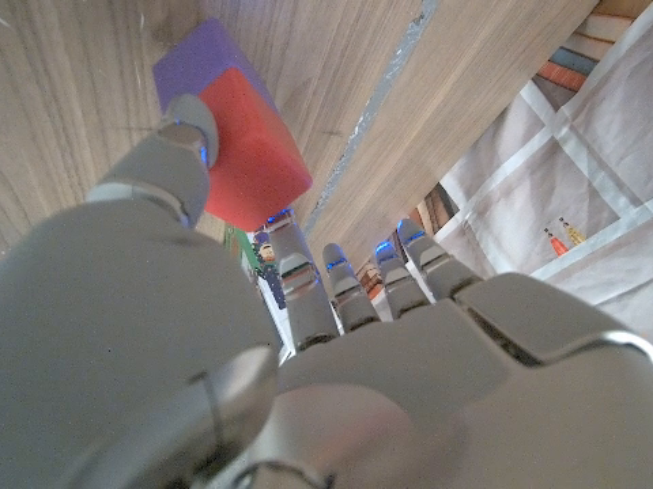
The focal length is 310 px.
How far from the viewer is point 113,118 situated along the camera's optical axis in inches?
7.97

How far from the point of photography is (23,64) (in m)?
0.164

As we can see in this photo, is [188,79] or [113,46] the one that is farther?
[113,46]

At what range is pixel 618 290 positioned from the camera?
35.2 cm

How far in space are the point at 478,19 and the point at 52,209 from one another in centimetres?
36.9

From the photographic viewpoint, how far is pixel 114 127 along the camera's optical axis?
0.679 feet

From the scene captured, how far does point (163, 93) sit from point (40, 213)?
155 mm

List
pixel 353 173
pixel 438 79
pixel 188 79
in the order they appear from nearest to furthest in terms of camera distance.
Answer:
pixel 188 79
pixel 438 79
pixel 353 173

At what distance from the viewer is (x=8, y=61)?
6.35 inches

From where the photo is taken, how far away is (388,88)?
0.287 meters

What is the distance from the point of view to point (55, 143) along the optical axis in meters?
0.200

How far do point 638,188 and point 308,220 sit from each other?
0.399 m

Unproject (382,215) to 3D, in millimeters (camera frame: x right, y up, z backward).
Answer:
(103, 48, -540)

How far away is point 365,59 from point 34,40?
0.642 ft

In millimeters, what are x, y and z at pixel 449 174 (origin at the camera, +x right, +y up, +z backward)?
(222, 115, -528)

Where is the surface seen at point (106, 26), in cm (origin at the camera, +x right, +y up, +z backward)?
(-10.7, 9.9, -16.5)

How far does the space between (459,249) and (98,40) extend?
524mm

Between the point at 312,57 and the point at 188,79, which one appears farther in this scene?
the point at 312,57

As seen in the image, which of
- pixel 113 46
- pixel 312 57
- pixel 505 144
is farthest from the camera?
pixel 505 144

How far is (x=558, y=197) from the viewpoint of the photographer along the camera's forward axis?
39.6 centimetres

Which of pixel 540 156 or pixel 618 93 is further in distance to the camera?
pixel 540 156

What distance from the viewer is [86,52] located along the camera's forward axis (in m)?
0.170

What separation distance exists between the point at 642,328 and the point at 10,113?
59.9cm
